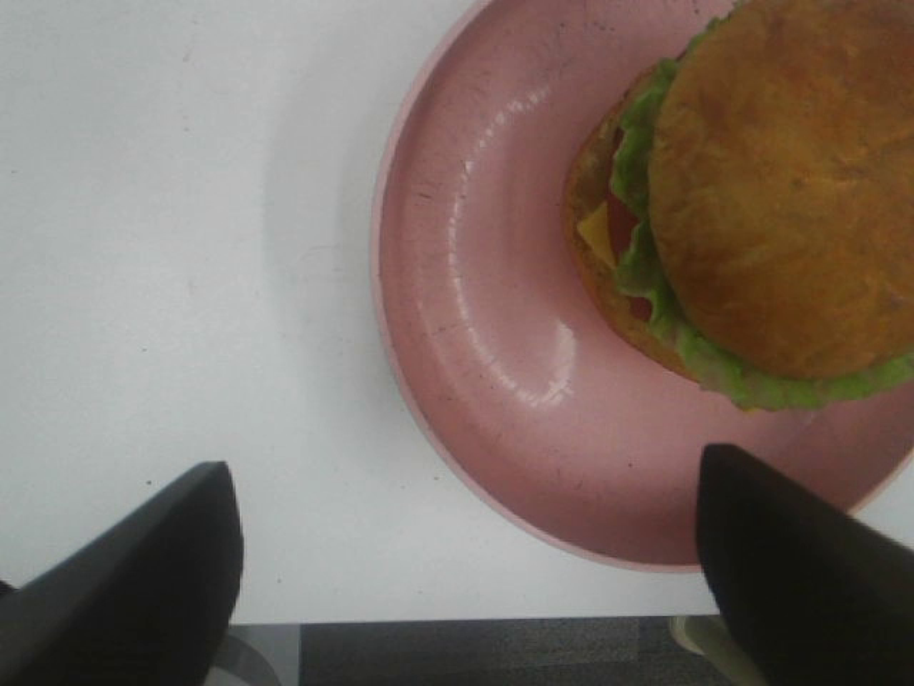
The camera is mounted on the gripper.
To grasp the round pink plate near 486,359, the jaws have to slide right.
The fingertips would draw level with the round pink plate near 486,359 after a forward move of 13 cm.
